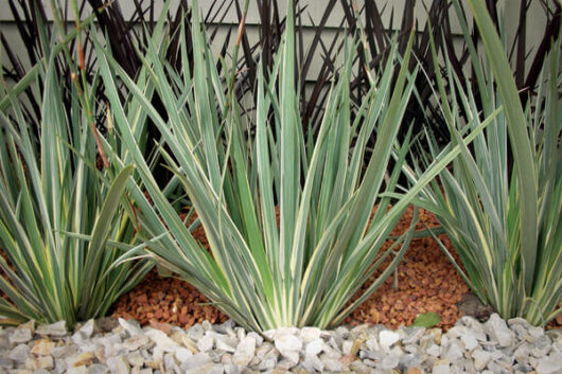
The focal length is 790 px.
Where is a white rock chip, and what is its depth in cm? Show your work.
Pixel: (498, 331)
Edges: (489, 319), (510, 344)
Apparent span = √((510 - 489)² + (344 - 319)²) = 33 px
Actual span ≈ 4.5 cm
Depth = focal length · actual span / apparent span = 790 · 4.5 / 33 = 107.7 cm
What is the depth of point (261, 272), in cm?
104.9
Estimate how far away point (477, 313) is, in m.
1.147
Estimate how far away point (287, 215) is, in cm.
104.7
